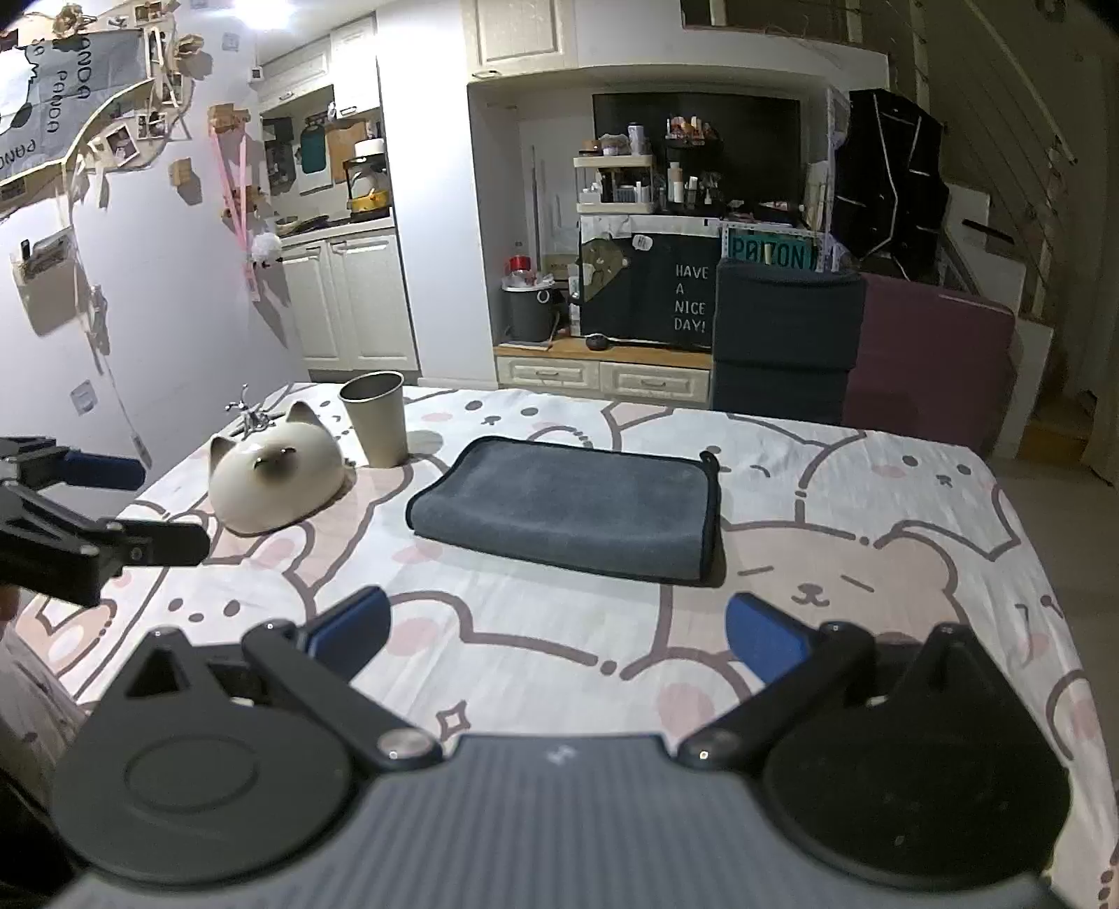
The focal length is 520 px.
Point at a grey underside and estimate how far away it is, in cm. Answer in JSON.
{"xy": [603, 512], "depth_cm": 52.3}
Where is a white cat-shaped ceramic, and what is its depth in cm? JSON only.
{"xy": [270, 477], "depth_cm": 51.5}
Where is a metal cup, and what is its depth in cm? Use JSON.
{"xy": [386, 418], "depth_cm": 59.9}
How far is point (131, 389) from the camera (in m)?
0.809
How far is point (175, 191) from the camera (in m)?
0.786
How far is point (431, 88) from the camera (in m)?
1.730
